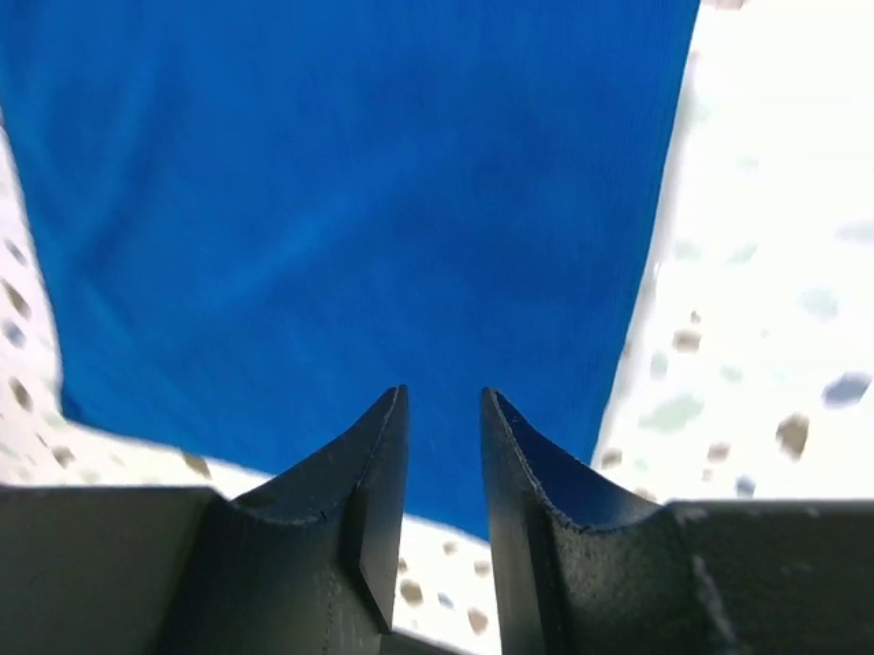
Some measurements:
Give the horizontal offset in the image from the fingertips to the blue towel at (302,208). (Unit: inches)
left by 2.4 inches

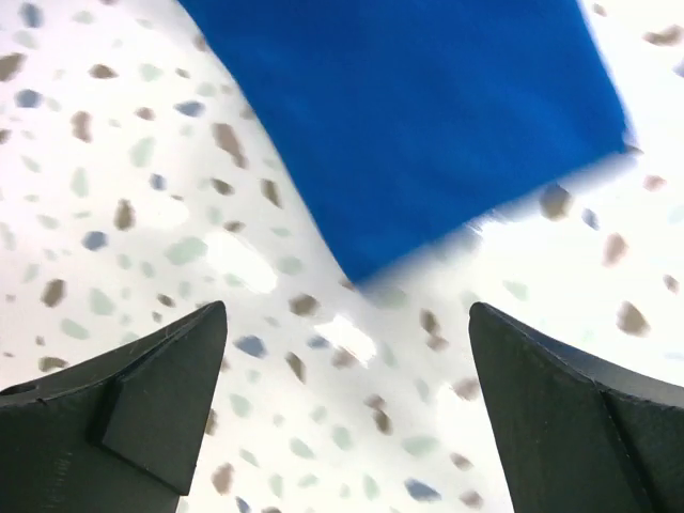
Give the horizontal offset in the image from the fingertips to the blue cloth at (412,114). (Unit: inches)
right by 1.4 inches

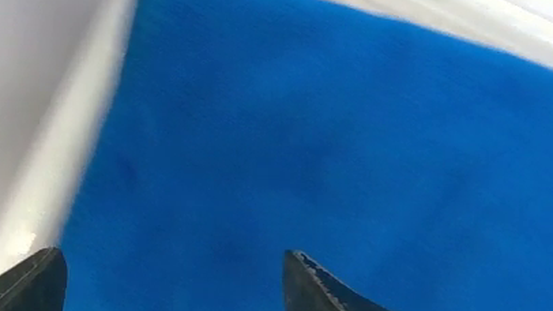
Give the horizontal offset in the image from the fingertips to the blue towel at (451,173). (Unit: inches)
right by 4.3 inches

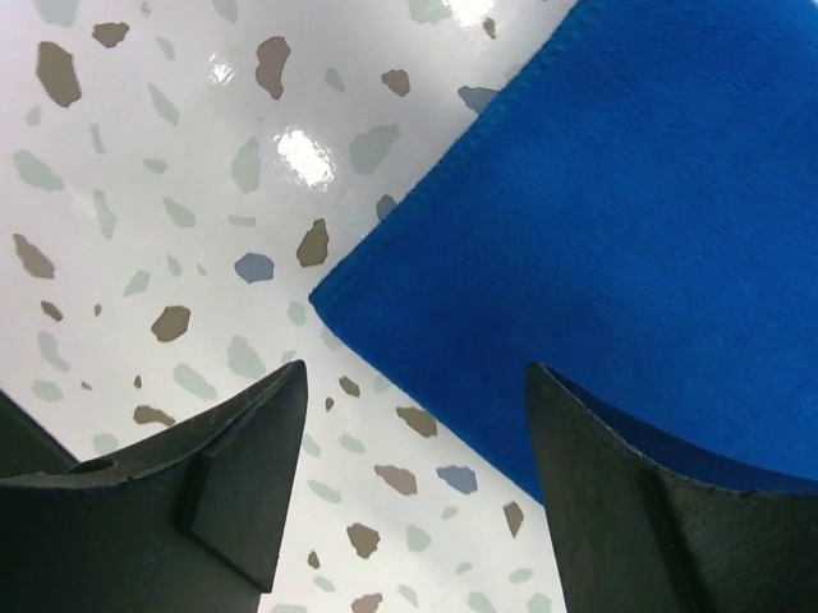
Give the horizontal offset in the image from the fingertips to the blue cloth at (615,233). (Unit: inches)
right by 2.6 inches

